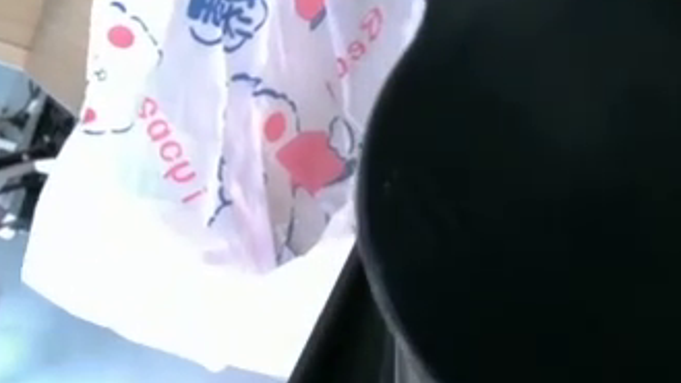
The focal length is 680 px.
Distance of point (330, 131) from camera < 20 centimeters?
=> no
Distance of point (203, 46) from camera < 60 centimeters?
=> yes
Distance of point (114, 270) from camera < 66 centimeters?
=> yes
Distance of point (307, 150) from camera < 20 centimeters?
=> no
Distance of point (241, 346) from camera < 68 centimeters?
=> yes
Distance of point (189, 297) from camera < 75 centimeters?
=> yes
